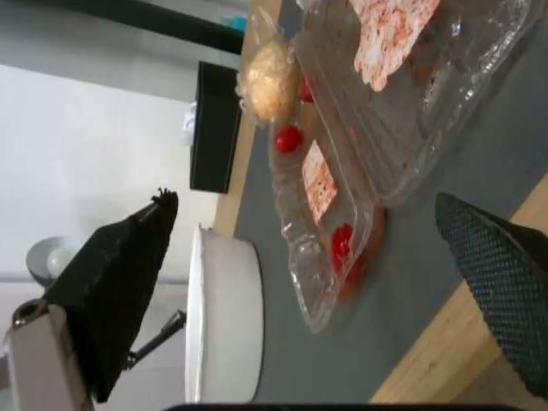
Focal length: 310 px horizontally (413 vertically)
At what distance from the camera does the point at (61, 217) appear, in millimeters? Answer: Around 878mm
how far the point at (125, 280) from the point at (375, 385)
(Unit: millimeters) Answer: Around 188mm
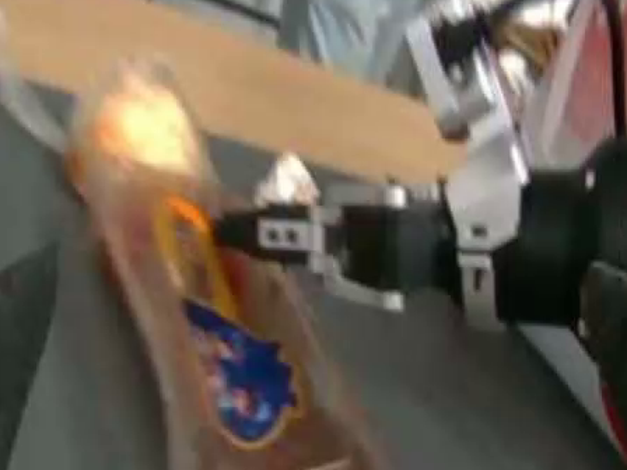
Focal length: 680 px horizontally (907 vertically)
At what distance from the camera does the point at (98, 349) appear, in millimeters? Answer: Around 323mm
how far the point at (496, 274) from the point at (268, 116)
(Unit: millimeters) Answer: Around 370mm
